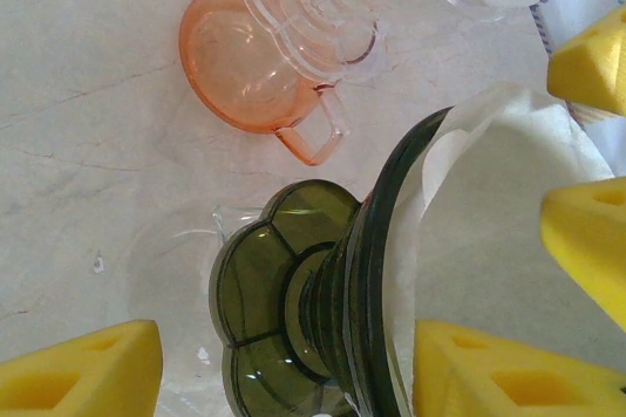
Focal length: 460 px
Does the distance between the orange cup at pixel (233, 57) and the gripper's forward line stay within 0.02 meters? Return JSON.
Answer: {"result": false}
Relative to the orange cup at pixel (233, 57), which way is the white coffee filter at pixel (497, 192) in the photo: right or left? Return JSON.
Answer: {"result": "right"}
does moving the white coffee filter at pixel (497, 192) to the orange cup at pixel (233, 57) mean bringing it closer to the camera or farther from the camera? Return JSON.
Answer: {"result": "farther"}
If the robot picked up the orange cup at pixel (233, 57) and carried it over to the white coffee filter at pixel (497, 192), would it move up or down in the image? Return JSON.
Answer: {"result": "down"}
